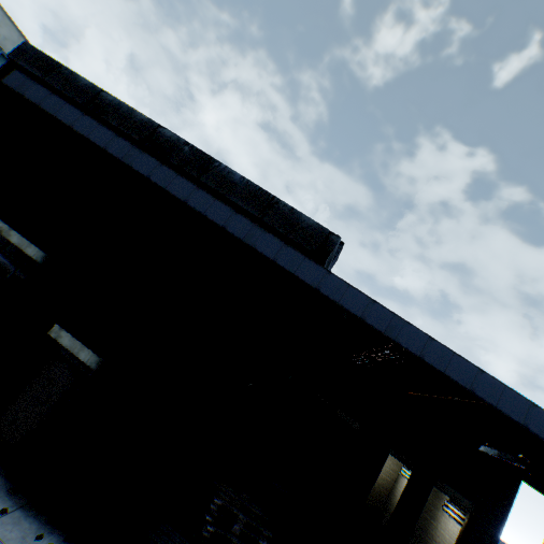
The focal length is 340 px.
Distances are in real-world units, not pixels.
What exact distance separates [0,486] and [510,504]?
11.9 metres

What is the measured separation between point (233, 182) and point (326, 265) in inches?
114

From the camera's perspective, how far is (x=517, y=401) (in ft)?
17.0

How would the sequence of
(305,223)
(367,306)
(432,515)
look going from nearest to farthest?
(367,306) < (305,223) < (432,515)

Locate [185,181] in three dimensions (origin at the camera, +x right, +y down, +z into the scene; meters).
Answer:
(-1.60, -1.73, 6.52)

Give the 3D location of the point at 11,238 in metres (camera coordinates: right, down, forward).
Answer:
(-5.55, -0.76, 7.84)

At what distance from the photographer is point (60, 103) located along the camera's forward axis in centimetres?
714

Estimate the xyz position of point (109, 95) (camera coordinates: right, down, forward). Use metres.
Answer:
(-4.07, -4.49, 8.83)

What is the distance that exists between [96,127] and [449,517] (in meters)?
14.8

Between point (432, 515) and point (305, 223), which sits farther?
point (432, 515)

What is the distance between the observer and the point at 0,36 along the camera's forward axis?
55.8 feet

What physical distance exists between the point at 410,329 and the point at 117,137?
21.4 feet

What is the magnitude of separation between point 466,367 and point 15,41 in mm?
23823

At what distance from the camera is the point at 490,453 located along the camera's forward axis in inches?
334

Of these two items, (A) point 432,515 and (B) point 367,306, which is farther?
(A) point 432,515

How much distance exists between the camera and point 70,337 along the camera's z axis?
718cm

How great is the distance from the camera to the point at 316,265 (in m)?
5.95

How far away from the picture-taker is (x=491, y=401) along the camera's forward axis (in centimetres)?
520

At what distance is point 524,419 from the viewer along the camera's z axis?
5105mm

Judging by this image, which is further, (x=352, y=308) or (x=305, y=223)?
(x=305, y=223)

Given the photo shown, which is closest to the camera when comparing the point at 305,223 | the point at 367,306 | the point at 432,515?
the point at 367,306

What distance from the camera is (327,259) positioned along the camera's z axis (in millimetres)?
7458

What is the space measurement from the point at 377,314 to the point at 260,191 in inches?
155
